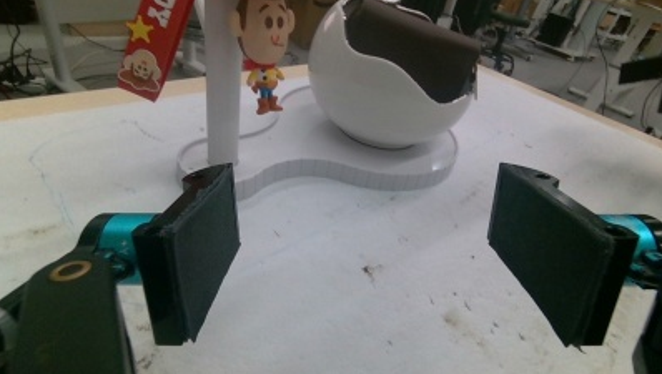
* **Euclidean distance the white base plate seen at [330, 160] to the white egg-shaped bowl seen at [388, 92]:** 65 millimeters.
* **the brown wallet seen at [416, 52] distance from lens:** 247 millimeters.
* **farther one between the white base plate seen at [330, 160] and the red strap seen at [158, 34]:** The white base plate.
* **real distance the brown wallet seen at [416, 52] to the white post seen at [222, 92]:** 133 millimeters.
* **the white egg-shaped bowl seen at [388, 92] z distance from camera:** 244 millimeters.
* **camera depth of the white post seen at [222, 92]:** 212 millimeters.
